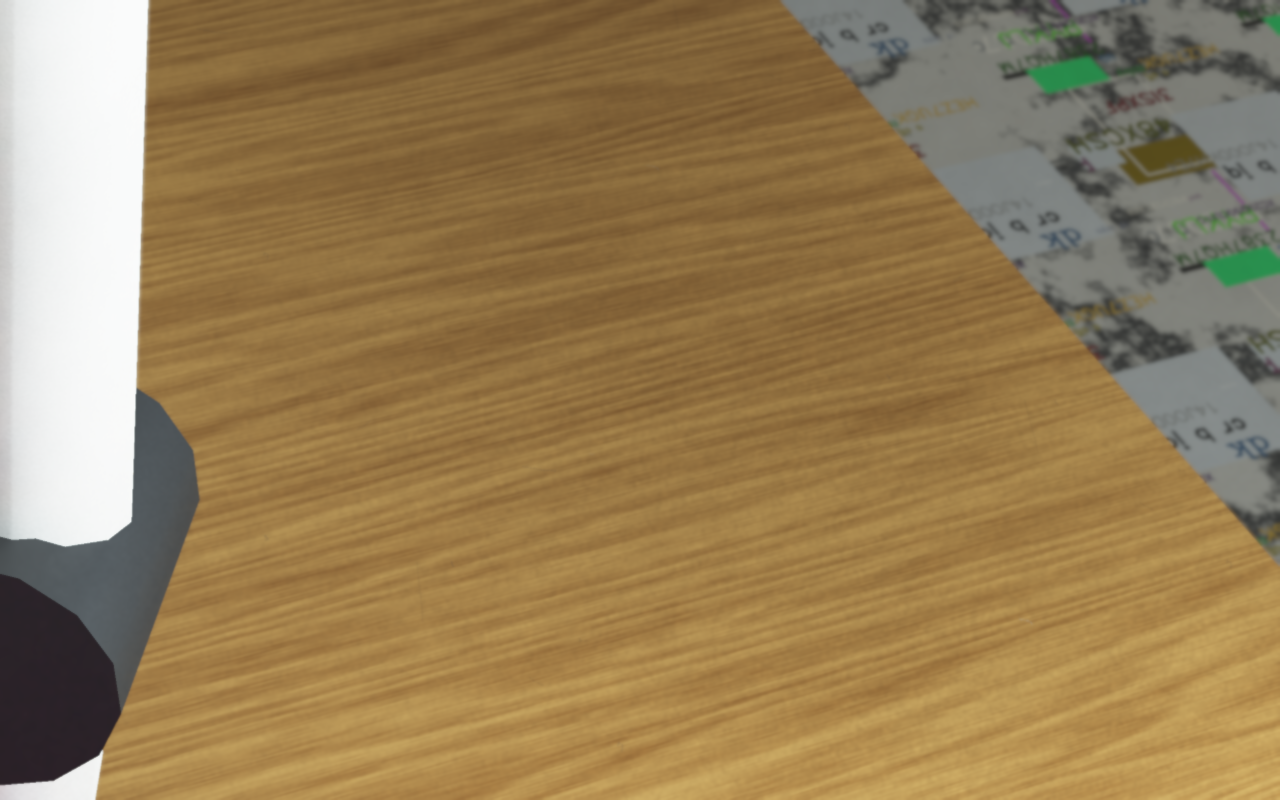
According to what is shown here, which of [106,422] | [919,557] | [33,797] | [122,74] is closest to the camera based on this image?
[122,74]

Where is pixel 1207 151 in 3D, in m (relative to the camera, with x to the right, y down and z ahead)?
(0.367, -0.161, 2.764)

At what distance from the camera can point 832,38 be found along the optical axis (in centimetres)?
277.5

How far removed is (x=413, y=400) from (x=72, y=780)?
35.5 centimetres

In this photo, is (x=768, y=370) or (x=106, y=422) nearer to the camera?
(x=106, y=422)

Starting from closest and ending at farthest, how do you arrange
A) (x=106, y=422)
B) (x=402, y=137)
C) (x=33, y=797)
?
(x=106, y=422) < (x=33, y=797) < (x=402, y=137)

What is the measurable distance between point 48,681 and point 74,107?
14.0 centimetres

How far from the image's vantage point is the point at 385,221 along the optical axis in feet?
4.42

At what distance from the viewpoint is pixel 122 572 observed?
902 millimetres

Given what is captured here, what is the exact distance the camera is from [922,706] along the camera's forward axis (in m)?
1.23

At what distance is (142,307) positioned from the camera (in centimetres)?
129.3

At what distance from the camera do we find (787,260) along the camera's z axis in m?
1.37

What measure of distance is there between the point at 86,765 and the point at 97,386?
0.12 metres

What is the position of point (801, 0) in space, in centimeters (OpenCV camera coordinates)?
(10.6, -26.2, 280.0)

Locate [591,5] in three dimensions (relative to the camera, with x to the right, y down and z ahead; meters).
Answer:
(-0.017, -0.134, 1.454)

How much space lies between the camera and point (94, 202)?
83.7 centimetres

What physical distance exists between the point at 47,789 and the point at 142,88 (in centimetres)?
18.4

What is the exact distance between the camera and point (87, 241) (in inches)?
33.14

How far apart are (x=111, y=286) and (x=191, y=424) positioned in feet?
1.33

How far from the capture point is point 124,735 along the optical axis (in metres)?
1.16

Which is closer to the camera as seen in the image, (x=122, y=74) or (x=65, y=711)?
(x=122, y=74)

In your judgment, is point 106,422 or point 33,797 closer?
point 106,422

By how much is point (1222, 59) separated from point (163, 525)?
6.563 ft
